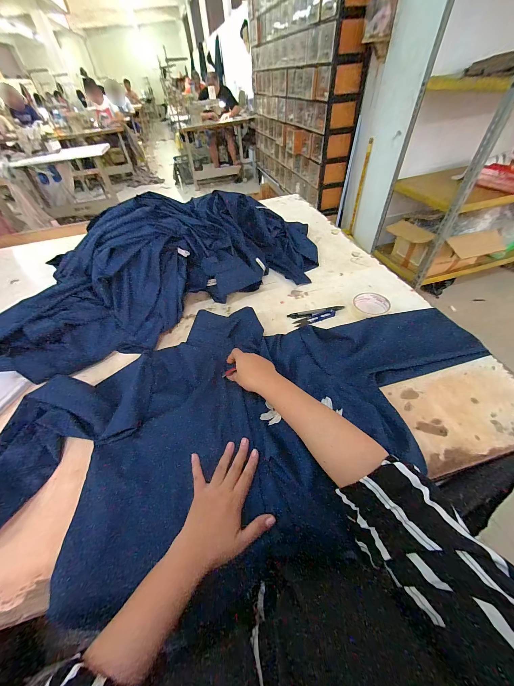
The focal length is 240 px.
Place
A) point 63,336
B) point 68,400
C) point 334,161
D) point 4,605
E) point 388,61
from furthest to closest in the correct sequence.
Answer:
point 334,161 → point 388,61 → point 63,336 → point 68,400 → point 4,605

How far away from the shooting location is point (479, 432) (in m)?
0.387

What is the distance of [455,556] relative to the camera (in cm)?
20.2

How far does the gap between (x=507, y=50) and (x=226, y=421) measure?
1889 mm

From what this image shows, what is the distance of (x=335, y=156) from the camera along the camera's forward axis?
6.062 ft

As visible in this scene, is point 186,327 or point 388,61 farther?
point 388,61

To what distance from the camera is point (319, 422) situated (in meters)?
0.327

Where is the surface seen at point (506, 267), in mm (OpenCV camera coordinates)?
(1620, -489, 1587)

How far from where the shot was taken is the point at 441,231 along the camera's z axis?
132.8cm

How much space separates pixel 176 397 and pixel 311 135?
90.64 inches

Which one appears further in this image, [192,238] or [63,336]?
[192,238]

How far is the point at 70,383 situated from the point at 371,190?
6.865ft

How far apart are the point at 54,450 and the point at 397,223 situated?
199.5cm

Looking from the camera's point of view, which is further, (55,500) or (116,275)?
(116,275)

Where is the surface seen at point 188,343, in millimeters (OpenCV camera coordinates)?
(-150, 2, 532)

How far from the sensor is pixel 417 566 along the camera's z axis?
0.209 m

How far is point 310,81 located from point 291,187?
0.794 meters

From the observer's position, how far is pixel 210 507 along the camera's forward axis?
326 millimetres

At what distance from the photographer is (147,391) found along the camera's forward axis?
465mm

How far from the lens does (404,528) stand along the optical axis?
0.230 metres

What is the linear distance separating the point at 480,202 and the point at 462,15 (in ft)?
2.694

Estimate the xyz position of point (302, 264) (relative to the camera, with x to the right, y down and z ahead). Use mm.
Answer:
(135, -234, 732)

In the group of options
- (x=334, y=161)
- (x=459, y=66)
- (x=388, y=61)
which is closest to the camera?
(x=459, y=66)
